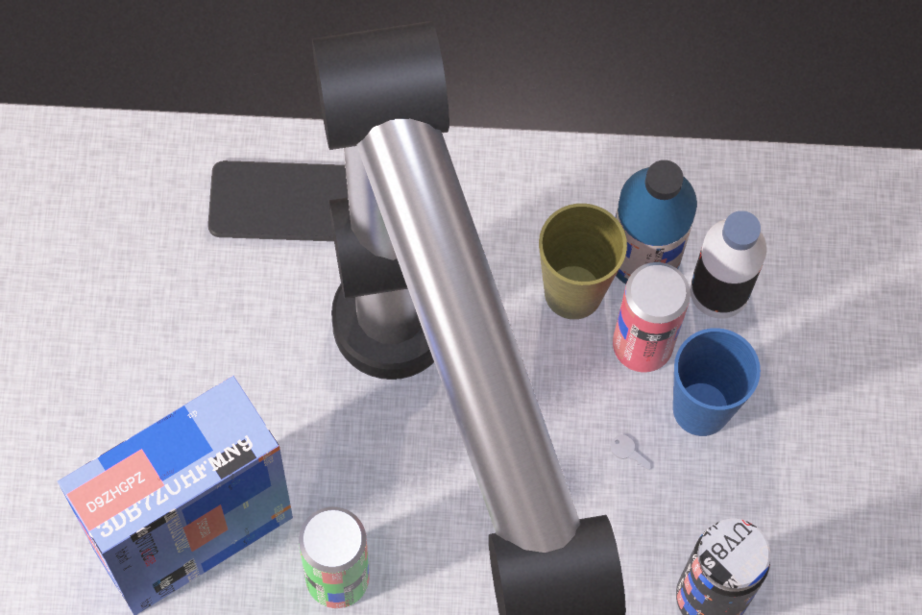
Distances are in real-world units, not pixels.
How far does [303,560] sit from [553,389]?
295mm

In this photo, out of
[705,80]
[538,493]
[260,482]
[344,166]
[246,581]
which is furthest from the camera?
[705,80]

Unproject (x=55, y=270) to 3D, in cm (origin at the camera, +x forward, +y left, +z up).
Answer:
(199.0, 35.5, 3.2)

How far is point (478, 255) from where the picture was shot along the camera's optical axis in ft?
5.223

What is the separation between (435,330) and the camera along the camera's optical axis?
5.219 ft

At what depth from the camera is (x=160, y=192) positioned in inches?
79.42

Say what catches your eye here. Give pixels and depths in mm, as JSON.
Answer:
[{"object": "can", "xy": [334, 556], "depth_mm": 1769}, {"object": "bottle", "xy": [655, 216], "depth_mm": 1867}]

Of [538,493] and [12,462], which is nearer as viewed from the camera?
[538,493]

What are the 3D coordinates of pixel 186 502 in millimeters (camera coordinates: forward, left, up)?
(1701, 205, -145)

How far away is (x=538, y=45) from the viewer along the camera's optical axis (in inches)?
112.58

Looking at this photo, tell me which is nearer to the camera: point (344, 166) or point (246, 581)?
point (246, 581)

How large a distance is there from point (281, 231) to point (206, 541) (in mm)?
312

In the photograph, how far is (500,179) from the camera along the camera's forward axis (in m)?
2.029

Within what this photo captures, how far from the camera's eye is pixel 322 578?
5.876 ft

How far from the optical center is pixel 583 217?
1915 millimetres

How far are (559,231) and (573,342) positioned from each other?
4.28 inches

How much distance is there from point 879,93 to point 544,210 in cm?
95.9

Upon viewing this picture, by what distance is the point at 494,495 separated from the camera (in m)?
1.602
